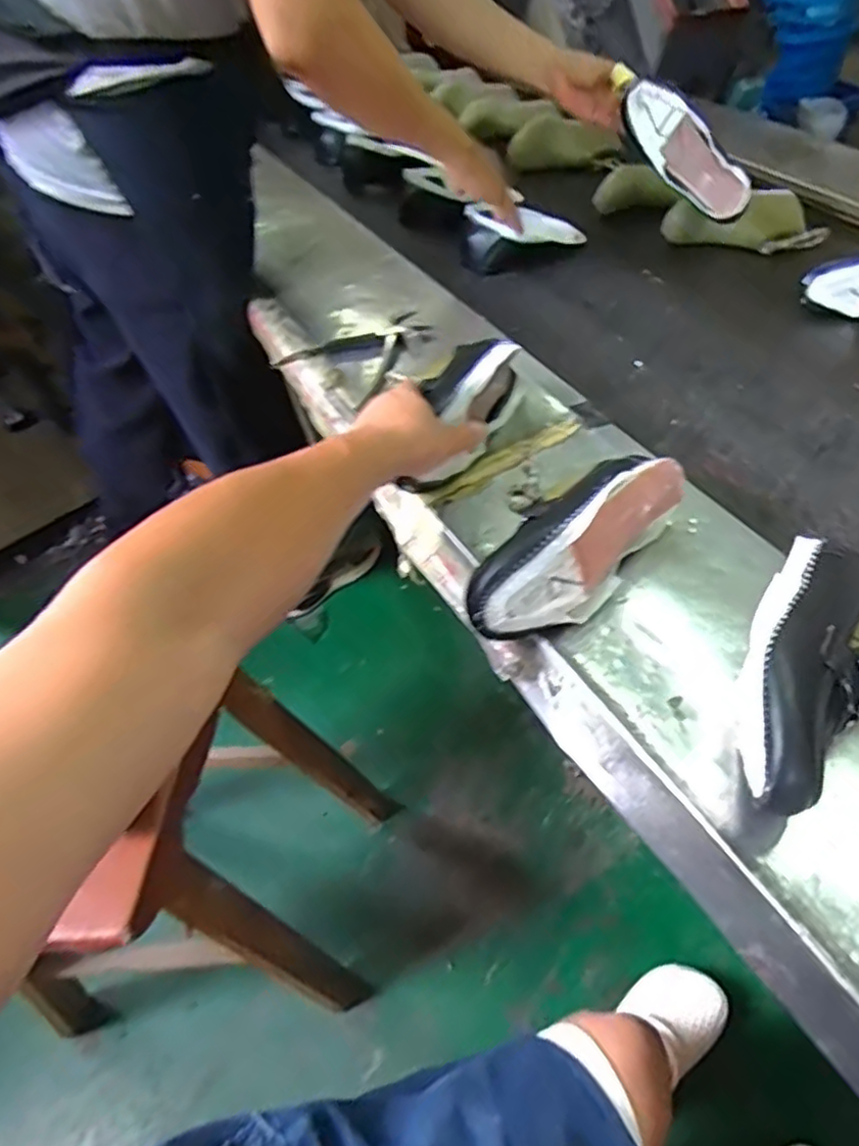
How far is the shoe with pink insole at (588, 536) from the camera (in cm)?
55.5
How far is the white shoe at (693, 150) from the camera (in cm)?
94.2
